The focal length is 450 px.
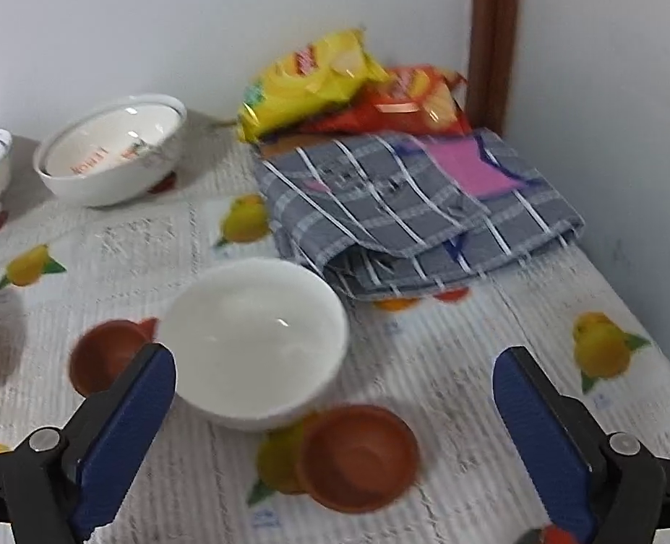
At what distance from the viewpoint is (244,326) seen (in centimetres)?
32.4

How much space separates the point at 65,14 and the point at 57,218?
0.269 metres

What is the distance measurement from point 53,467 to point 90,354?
27.7 centimetres

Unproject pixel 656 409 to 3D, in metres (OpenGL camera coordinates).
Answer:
(0.245, -0.113, -0.266)

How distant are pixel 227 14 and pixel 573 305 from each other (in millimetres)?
525

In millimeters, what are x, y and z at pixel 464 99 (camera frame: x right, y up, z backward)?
(210, 275, -660)

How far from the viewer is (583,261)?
0.375 meters

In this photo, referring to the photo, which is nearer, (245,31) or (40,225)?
(40,225)

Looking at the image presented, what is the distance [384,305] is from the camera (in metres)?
0.358

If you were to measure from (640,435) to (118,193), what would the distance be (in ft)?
1.727

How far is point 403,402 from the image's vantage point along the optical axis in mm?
300

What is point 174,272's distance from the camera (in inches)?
15.43

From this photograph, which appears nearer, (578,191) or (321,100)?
(321,100)

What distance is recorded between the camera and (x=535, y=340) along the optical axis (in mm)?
325

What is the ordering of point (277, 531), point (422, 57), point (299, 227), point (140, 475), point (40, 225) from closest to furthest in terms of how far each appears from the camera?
point (277, 531), point (140, 475), point (299, 227), point (40, 225), point (422, 57)

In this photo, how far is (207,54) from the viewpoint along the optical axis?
0.528 metres

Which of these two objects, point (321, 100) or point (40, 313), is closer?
point (40, 313)

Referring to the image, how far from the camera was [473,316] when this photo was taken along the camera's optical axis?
346 millimetres

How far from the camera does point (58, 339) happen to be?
33.8 centimetres

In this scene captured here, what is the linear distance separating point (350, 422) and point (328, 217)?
0.152 meters

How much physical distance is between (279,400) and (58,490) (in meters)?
0.240

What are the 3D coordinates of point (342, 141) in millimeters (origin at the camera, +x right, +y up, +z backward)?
(8, 134, -446)

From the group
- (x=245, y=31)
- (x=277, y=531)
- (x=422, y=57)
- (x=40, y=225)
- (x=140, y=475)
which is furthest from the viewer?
(x=422, y=57)
